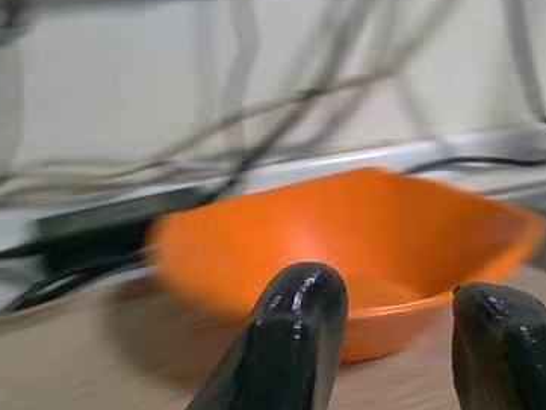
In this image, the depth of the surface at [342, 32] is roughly 0.507 metres.
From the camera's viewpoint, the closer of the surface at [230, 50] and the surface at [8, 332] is the surface at [8, 332].
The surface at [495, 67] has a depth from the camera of 0.554 metres.
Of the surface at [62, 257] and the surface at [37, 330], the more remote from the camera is the surface at [62, 257].
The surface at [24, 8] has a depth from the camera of 0.454 metres.
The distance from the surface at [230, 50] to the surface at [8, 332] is 0.263 metres.
